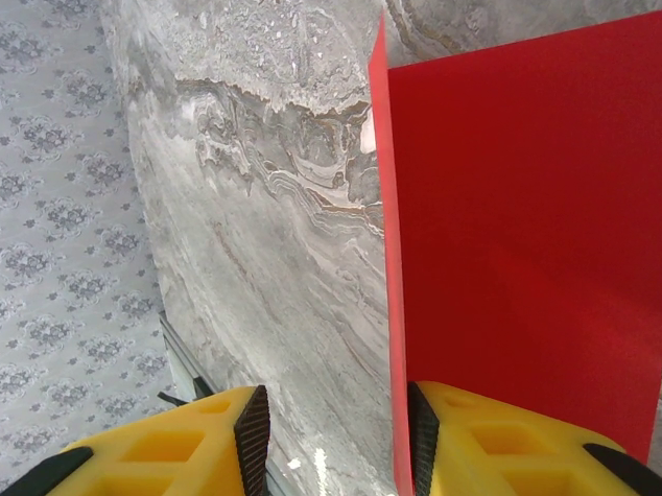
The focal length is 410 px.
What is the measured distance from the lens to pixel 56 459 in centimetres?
6.1

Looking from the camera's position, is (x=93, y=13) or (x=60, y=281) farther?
(x=60, y=281)

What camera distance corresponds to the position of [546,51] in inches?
3.91

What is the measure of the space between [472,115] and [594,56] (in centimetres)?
3.4

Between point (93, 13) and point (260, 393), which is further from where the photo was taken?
point (93, 13)

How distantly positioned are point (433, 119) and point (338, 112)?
0.05 metres

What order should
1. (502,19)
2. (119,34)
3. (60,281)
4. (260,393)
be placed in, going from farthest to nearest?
(60,281)
(119,34)
(502,19)
(260,393)

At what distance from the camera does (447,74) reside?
0.12 m

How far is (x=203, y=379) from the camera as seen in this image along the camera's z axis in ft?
1.81

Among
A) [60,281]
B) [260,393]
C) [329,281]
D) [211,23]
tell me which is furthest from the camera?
[60,281]

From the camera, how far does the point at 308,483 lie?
0.31 metres

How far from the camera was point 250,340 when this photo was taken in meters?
0.34

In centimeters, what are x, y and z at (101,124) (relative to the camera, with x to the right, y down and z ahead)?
(-34.1, -18.3, 60.2)

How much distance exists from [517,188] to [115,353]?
0.74m

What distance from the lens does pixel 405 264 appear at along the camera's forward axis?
15.7 cm

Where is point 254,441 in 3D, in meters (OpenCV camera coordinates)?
(-0.015, 0.038, 0.081)

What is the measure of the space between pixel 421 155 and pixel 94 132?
2.014 ft

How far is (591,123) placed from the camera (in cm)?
9.7

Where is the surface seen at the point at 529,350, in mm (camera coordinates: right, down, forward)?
(62, 32, 126)

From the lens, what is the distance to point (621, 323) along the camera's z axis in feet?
0.34

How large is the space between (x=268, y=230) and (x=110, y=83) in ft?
1.64

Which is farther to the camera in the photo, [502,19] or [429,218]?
[429,218]

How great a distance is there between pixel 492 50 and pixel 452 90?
1.7 centimetres
